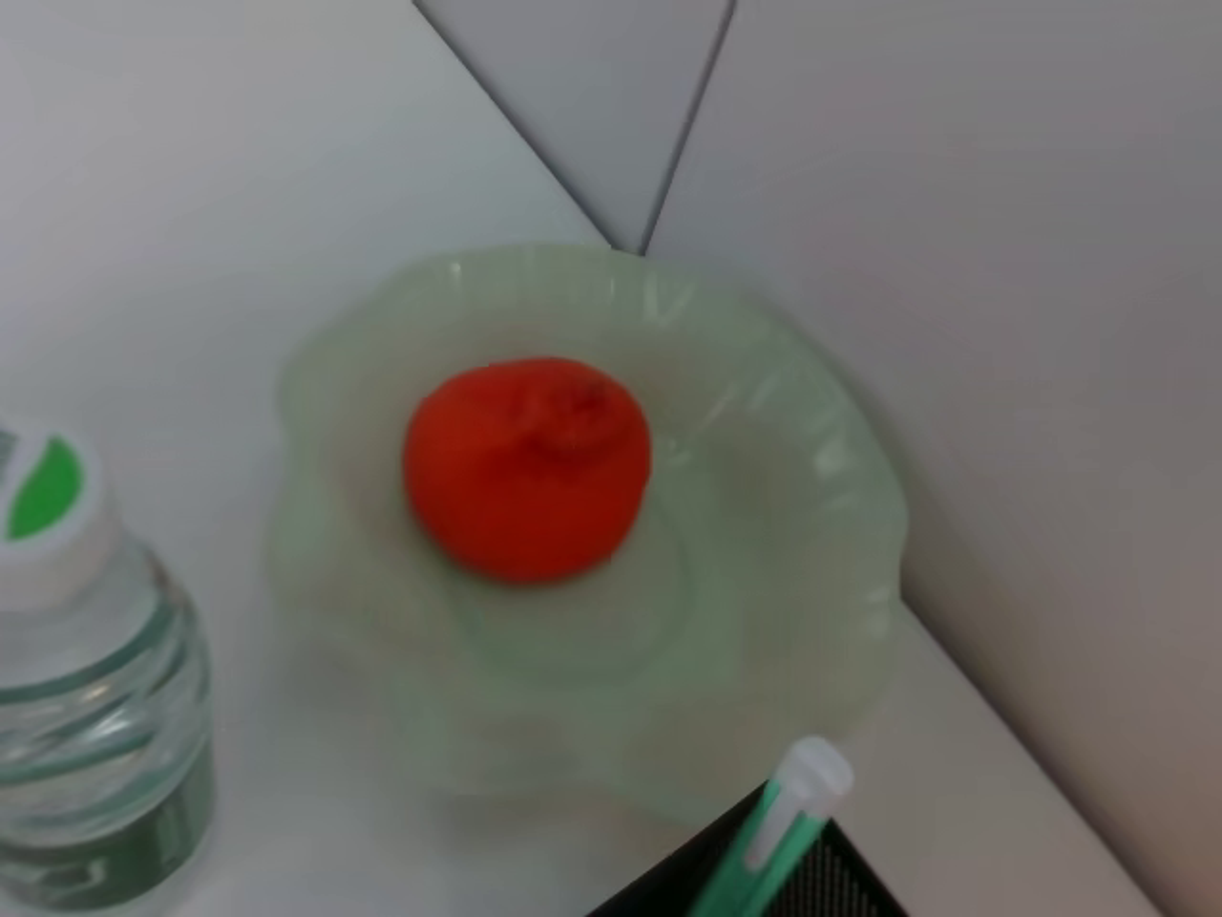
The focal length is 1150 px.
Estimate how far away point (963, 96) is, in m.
0.360
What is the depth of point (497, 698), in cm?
38.3
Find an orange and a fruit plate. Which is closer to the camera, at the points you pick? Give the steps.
Orange: at (529, 465), depth ≈ 37.6 cm
Fruit plate: at (802, 575), depth ≈ 41.8 cm
Compare the depths: 37.6 < 41.8
Closer: orange
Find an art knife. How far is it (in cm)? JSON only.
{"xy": [783, 824], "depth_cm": 26.4}
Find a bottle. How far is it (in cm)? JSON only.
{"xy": [77, 652], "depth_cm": 21.7}
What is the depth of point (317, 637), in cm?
38.0
